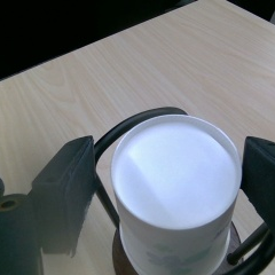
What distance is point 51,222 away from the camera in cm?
7.0

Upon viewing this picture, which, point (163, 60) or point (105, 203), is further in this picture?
point (163, 60)

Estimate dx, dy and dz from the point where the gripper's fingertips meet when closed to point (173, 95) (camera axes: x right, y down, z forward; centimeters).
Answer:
(3.5, -6.3, 21.4)

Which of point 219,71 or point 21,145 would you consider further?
point 219,71

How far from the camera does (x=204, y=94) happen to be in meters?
0.320

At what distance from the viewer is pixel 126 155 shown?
90mm

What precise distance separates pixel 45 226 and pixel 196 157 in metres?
0.053

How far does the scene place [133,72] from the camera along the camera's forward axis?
363 mm

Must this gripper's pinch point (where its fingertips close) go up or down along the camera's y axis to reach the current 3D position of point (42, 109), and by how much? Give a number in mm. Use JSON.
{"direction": "up", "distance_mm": 46}

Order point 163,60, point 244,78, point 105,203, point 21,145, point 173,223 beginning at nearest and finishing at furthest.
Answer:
1. point 173,223
2. point 105,203
3. point 21,145
4. point 244,78
5. point 163,60

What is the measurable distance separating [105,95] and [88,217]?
167mm

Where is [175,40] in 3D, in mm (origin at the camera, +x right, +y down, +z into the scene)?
(62, -157, 399)

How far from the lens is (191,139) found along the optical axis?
0.304ft

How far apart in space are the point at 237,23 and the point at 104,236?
1.283 feet

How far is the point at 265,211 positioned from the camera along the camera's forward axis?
0.081m

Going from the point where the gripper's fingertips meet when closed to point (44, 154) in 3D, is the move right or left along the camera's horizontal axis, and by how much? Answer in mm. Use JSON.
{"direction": "left", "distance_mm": 121}

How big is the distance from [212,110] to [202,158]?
228 mm

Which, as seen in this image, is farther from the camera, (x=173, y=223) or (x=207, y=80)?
(x=207, y=80)

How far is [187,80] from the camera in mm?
340

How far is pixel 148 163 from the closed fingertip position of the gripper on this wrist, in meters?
0.025

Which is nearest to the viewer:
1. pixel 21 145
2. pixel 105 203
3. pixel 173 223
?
pixel 173 223

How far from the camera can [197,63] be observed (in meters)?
0.360

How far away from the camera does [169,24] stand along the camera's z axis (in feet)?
1.414

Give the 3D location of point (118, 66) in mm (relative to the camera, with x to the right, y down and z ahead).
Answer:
(-28, -108, 377)

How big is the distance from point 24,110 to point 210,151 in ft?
1.016

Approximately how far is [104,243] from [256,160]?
0.581ft

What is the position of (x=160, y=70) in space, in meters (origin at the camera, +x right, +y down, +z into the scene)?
(0.033, -0.097, 0.360)
